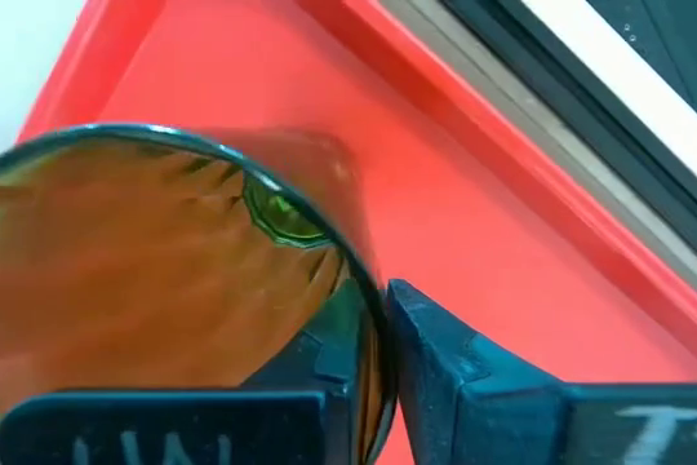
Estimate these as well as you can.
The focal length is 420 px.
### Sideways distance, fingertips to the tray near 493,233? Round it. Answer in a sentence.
For the fingers to line up with the tray near 493,233, the hand should shift 0.07 metres to the right.

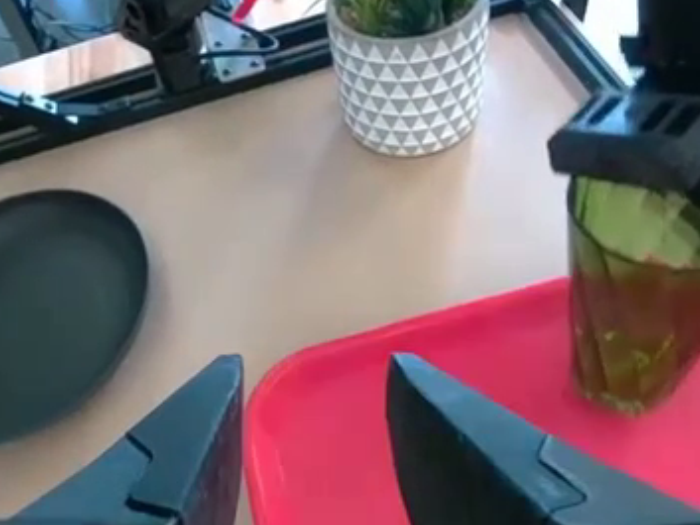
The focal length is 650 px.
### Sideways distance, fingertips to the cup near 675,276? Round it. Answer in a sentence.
For the fingers to line up with the cup near 675,276, the hand should shift 0.17 metres to the right.

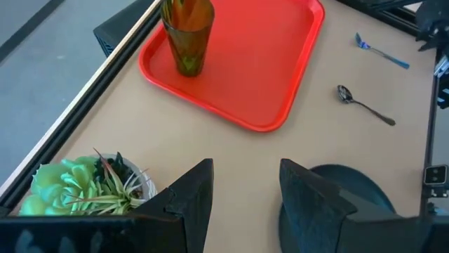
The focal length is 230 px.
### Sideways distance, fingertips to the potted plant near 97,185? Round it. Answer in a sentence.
For the fingers to line up with the potted plant near 97,185, the hand should shift 0.17 metres to the left.

